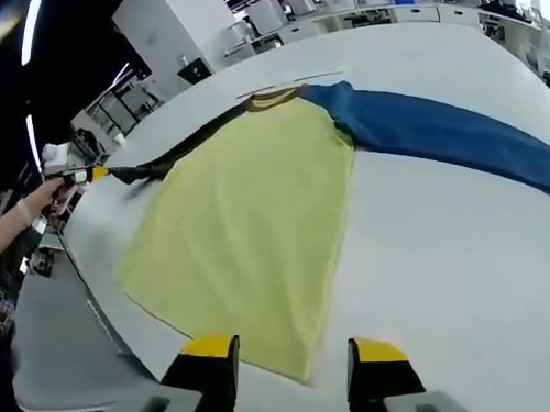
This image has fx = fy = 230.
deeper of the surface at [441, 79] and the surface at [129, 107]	the surface at [129, 107]
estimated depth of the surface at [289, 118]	0.336 m
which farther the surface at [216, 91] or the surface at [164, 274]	the surface at [216, 91]
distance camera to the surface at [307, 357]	0.126 m
